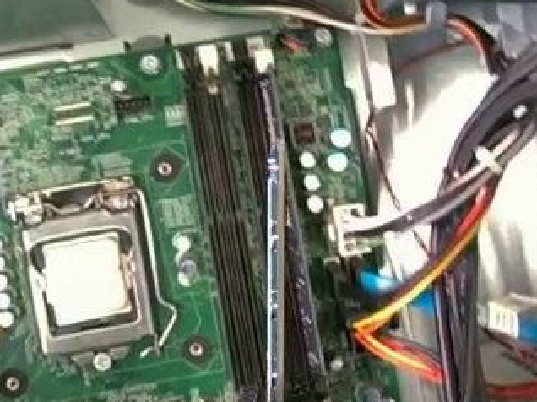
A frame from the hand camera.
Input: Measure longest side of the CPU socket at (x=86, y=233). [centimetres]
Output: I make the CPU socket at (x=86, y=233) about 7.0 centimetres.
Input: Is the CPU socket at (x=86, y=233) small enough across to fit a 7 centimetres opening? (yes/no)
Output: Yes
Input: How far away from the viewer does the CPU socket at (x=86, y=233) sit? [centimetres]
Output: Maybe 26.8 centimetres.
